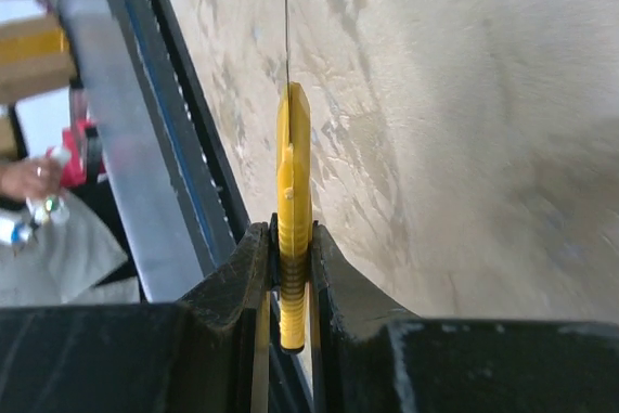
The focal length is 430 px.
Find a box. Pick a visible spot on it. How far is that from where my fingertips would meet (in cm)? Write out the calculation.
Where the fingertips would meet: pixel (290, 233), depth: about 14.9 cm
Box: pixel (10, 62), depth: about 77.9 cm
Ahead = object depth - fingertip depth = 77.9 - 14.9 = 63.0 cm
Right of the fingertips: about -52.4 cm
Down from the fingertips: about -23.9 cm
Straight-line distance = sqrt(ahead^2 + right^2 + down^2) = sqrt(63.0^2 + (-52.4)^2 + (-23.9)^2) = 85.4 cm
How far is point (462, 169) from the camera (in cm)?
15.4
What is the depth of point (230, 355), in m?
0.051
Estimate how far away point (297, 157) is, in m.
0.105
